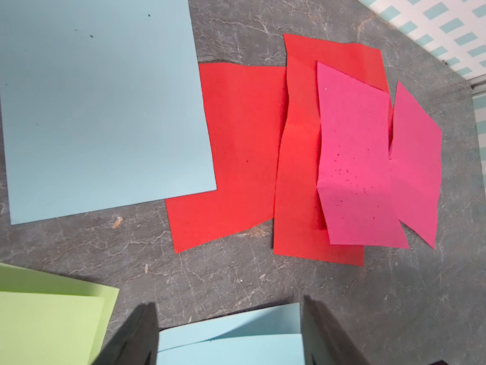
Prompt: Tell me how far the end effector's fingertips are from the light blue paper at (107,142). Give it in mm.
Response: 161 millimeters from the fingertips.

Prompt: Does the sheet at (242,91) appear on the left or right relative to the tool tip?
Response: From what I can see, right.

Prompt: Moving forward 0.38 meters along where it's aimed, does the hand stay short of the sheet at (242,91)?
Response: No.

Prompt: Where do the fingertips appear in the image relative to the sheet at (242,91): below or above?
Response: The fingertips appear below the sheet at (242,91) in the image.

